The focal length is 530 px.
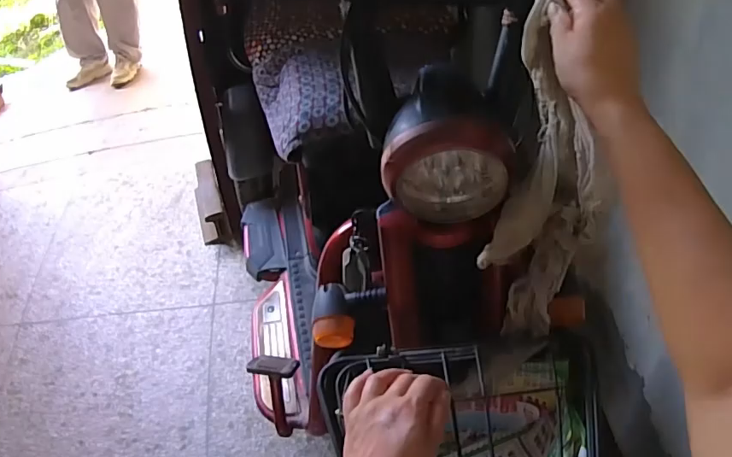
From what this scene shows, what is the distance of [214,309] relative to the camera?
4.357 ft

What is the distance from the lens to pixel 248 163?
130.6cm

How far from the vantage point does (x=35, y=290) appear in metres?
1.417

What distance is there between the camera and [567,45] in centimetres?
33.7

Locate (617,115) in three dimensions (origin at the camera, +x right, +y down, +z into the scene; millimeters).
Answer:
(160, -75, 307)

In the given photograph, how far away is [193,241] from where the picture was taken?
59.13 inches

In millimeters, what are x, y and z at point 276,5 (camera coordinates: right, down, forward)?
(-230, -531, 1174)

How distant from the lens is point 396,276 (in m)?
0.519

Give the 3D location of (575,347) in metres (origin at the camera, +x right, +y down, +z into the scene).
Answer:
(0.217, 0.125, 0.510)

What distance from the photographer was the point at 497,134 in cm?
39.9

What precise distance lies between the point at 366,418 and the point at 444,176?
0.723 ft

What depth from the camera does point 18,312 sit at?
135.3cm

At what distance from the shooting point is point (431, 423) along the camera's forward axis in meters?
0.401
